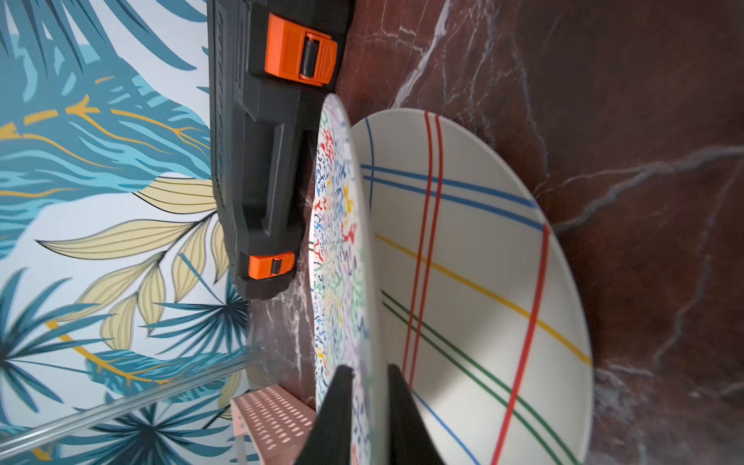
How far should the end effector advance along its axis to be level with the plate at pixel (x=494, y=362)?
~0.028 m
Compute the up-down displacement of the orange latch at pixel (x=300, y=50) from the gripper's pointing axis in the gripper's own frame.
up by 0.112 m
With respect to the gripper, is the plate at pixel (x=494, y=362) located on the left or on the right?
right
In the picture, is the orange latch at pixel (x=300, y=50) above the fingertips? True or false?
true
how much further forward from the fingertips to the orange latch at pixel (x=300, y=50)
~0.175 m
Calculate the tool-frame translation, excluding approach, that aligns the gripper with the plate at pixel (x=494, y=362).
right by 0.064 m, down by 0.028 m
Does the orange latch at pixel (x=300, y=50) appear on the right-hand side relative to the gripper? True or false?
false
